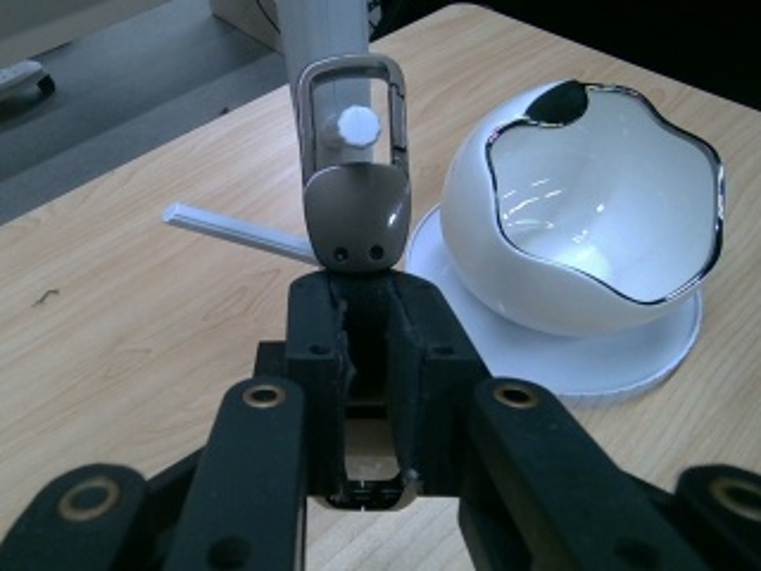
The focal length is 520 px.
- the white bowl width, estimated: 13 centimeters
